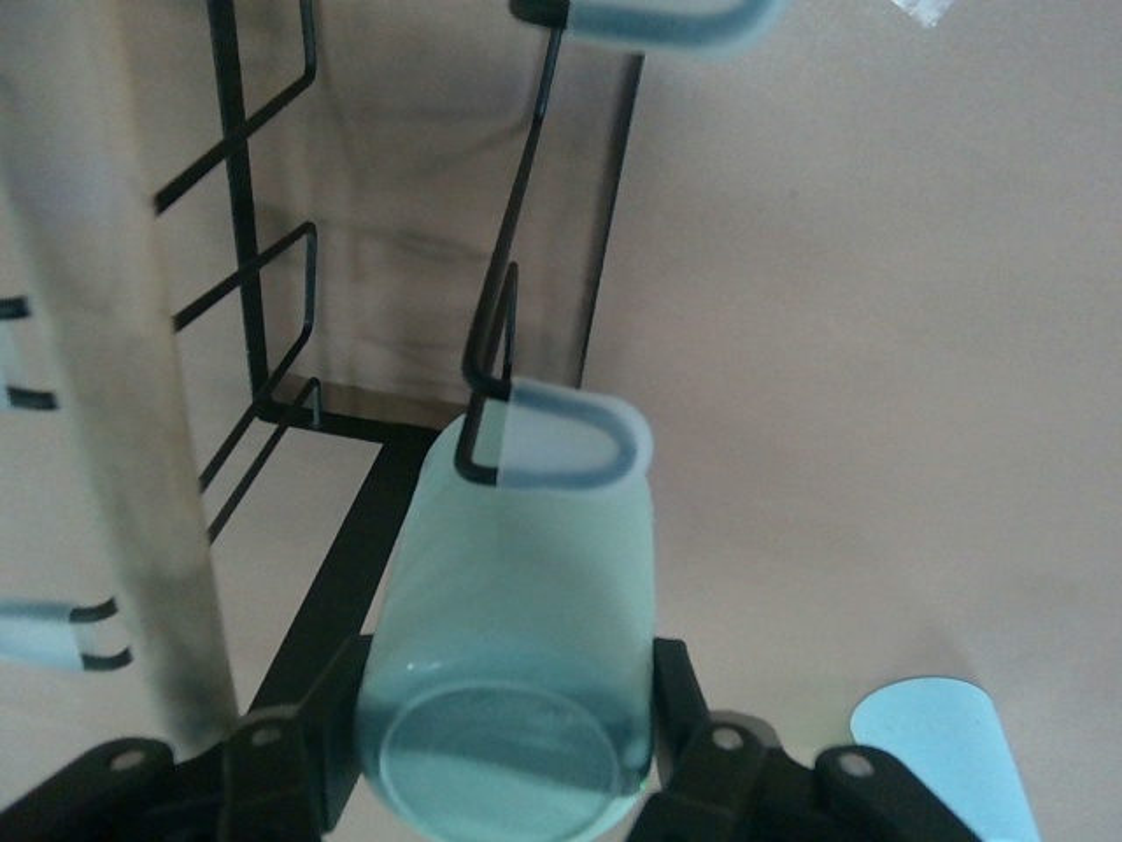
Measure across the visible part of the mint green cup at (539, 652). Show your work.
True size ≈ 5.6 cm
Endpoints: (381, 613), (651, 681)
Apparent size = √((651 − 381)² + (681 − 613)²) = 278 px
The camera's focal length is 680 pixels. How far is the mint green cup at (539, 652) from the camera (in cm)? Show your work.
Depth = focal length × true size ÷ apparent size = 680 × 5.6 ÷ 278 = 13.7 cm
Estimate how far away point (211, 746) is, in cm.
11.9
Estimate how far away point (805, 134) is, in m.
0.216
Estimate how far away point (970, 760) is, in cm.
32.9
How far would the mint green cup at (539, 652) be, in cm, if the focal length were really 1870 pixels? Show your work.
Depth = focal length × true size ÷ apparent size = 1870 × 5.6 ÷ 278 = 37.7 cm
